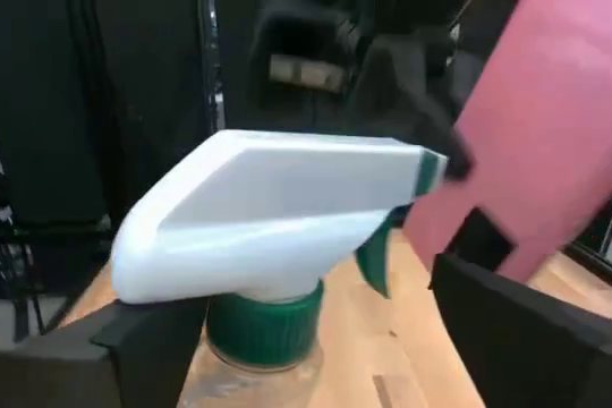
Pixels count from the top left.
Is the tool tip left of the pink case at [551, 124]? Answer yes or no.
yes
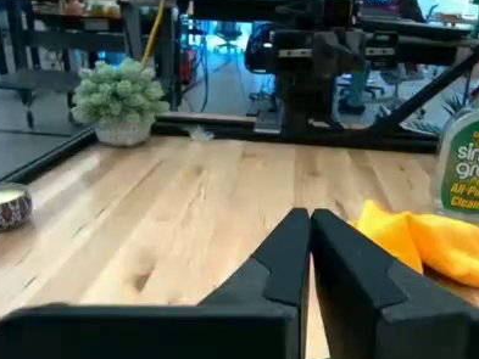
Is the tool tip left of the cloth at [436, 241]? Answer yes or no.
yes
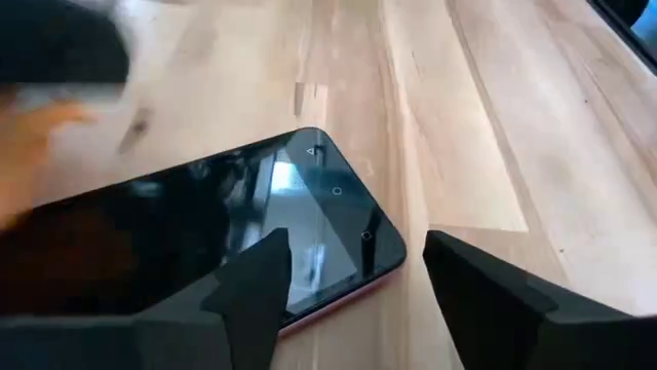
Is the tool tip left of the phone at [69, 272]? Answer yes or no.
no
